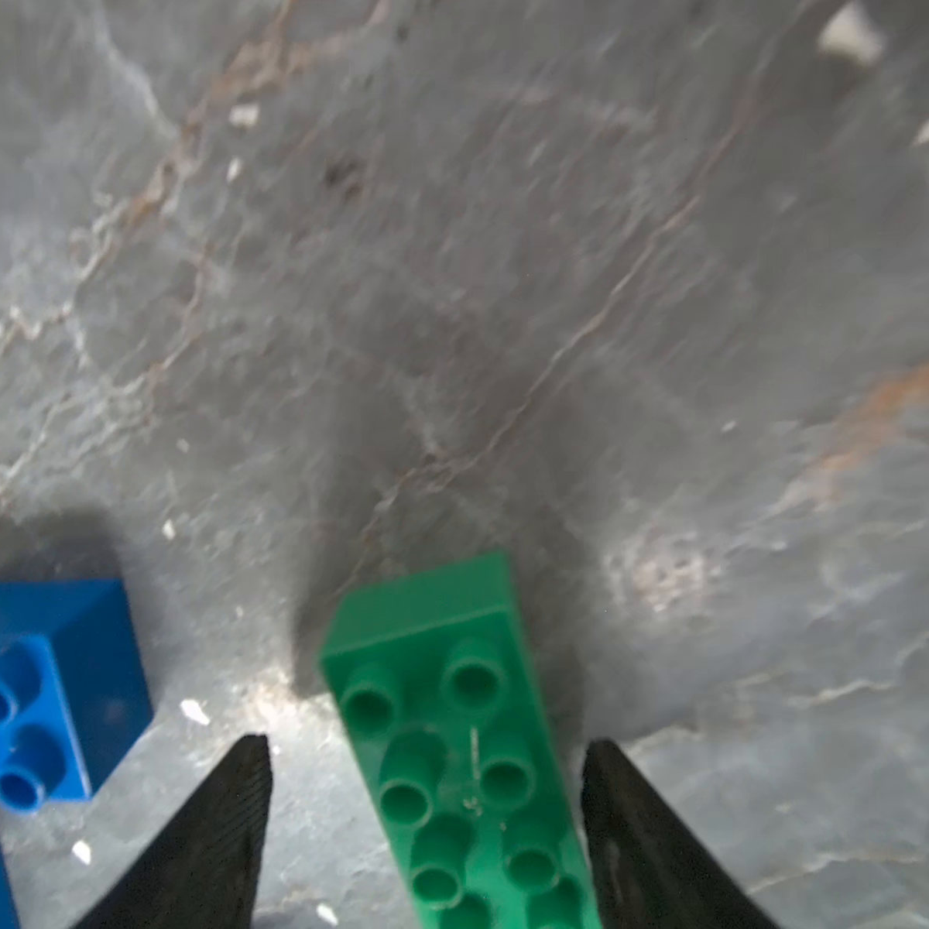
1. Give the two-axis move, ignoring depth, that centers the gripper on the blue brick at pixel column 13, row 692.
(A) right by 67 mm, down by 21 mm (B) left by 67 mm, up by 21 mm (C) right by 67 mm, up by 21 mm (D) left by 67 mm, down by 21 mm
(B) left by 67 mm, up by 21 mm
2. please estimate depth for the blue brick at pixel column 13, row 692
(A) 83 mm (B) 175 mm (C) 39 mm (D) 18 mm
(A) 83 mm
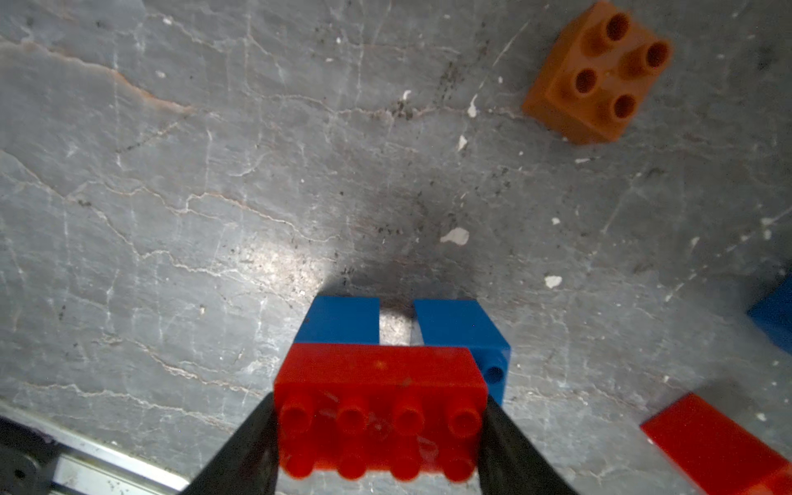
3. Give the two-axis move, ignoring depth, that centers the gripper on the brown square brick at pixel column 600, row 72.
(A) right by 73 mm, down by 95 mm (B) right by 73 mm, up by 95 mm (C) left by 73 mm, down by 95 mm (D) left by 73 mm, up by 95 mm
(B) right by 73 mm, up by 95 mm
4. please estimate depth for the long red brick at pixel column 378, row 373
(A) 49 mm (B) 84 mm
(B) 84 mm
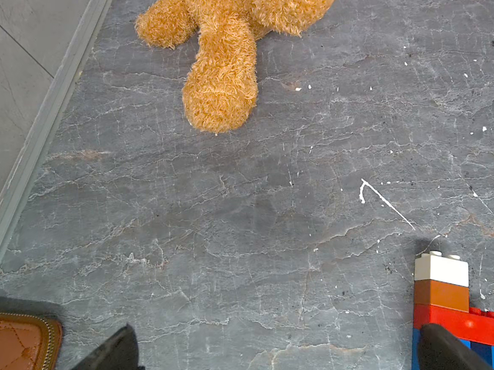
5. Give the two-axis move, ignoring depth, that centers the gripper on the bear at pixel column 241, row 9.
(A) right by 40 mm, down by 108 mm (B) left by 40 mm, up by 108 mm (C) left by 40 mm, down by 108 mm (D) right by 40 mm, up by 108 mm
(B) left by 40 mm, up by 108 mm
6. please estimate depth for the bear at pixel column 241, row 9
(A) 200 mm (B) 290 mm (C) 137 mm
(B) 290 mm
